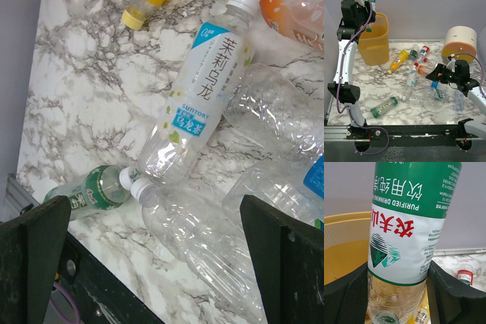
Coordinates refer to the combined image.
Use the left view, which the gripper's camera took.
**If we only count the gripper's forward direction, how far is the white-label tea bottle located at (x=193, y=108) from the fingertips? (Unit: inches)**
about 6 inches

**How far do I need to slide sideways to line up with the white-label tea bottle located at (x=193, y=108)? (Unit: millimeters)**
right 35 millimeters

